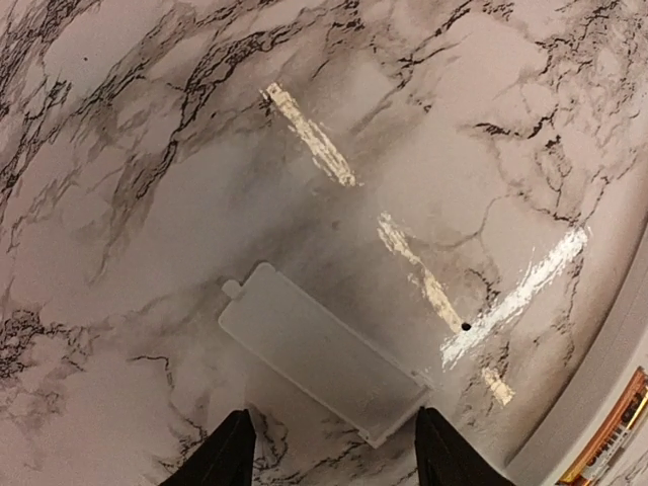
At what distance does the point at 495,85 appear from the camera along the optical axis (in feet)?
0.276

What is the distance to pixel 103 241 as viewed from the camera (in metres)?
0.094

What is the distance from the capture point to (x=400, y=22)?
8.4cm

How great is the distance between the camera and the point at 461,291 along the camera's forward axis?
0.090 m

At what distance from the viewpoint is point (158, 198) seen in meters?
0.092

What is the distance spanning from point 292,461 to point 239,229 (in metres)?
0.077

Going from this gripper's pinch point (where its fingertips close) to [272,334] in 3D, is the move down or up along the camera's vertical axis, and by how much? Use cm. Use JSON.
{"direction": "up", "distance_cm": 2.9}

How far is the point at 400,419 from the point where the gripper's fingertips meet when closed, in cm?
2.1

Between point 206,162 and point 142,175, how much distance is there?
0.072 feet

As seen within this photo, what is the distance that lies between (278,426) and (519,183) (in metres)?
0.103

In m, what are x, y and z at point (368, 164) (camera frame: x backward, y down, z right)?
(-0.088, -0.023, 0.010)

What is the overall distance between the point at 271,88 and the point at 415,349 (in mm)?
84

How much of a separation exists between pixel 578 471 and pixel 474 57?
13.4 cm

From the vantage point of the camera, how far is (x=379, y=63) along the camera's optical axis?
8.5 cm

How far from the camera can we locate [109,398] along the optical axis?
0.100 meters

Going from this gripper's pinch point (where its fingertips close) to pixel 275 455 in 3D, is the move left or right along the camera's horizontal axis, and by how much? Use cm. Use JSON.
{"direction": "left", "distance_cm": 1.9}

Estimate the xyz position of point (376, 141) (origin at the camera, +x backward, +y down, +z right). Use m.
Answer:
(-0.088, -0.029, 0.012)

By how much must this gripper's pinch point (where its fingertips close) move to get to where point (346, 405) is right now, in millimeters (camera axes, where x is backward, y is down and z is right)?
(-2, -7, 4)

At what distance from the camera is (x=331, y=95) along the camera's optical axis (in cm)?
8.7

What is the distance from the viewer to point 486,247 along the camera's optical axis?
89mm

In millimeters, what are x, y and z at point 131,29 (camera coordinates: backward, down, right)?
(-87, -76, -68)

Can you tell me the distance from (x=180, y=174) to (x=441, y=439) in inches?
3.92
